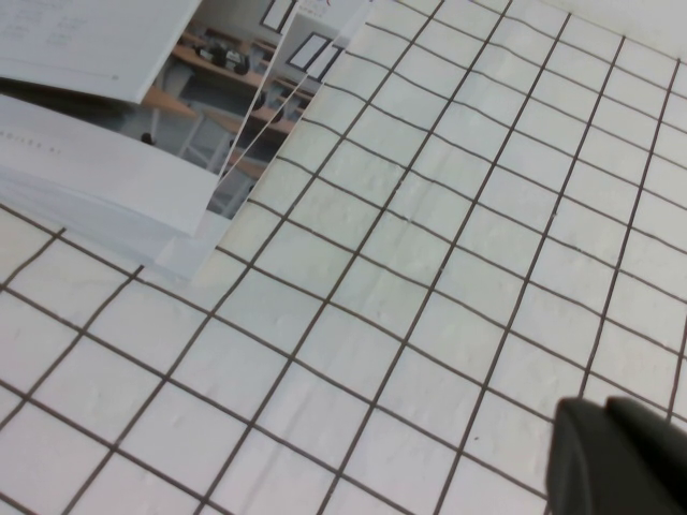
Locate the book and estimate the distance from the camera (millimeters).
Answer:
[98, 173], 357 millimeters

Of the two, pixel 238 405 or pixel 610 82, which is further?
pixel 610 82

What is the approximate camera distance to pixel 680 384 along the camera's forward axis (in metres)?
0.368

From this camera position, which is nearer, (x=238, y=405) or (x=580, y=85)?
(x=238, y=405)

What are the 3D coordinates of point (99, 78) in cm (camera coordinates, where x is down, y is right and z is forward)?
(-10.8, -13.5, 36.7)

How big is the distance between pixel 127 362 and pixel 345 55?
26.8 cm

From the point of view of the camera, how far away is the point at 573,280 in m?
0.394

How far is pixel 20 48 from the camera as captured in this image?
37.9 cm

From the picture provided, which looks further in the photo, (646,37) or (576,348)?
(646,37)

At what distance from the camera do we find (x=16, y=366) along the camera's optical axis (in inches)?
12.19

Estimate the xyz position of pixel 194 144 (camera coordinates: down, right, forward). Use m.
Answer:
(-0.075, -0.086, 0.382)

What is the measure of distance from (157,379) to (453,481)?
0.152 metres

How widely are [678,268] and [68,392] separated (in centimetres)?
36.1

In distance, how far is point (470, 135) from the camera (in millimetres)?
445

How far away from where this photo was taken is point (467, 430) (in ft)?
1.088

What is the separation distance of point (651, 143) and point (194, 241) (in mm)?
333

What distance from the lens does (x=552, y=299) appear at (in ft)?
1.258

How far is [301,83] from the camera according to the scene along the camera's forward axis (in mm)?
438
